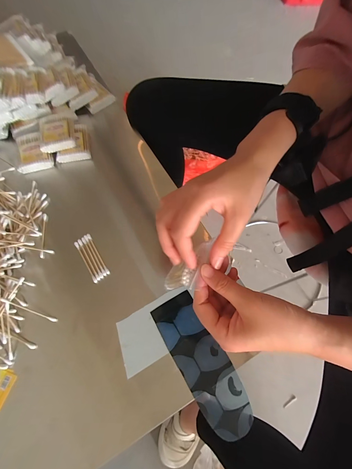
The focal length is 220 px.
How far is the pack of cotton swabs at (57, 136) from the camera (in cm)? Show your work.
Edge pixels: (54, 114), (54, 153)
Real size ≈ 6.8 cm
Size in the image = 153 − 114 = 39 px
Depth = focal length × real size / size in the image = 220 × 6.8 / 39 = 38.4 cm
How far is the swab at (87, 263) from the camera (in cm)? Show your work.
Edge pixels: (76, 241), (97, 282)
Real size ≈ 6.8 cm
Size in the image = √((97 − 76)² + (282 − 241)²) = 46 px
Depth = focal length × real size / size in the image = 220 × 6.8 / 46 = 32.5 cm
